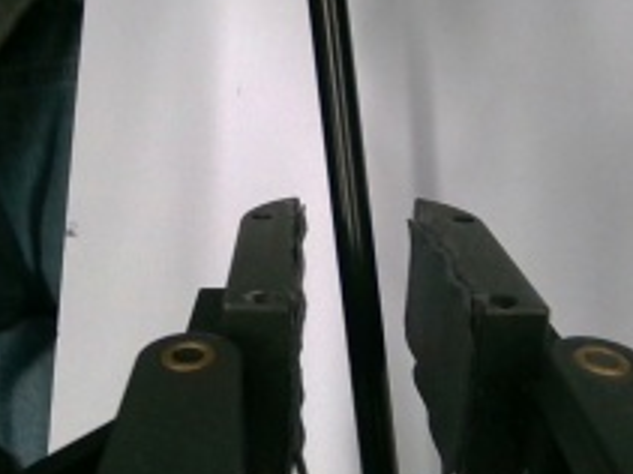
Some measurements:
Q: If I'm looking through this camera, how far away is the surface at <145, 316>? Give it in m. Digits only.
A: 0.161
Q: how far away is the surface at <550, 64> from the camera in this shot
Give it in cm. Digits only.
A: 18.5
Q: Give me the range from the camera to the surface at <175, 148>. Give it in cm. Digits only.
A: 17.4
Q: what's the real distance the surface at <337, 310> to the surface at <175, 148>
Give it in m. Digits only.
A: 0.061
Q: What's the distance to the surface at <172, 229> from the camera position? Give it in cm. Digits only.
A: 16.8
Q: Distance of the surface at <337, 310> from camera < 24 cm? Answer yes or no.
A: Yes
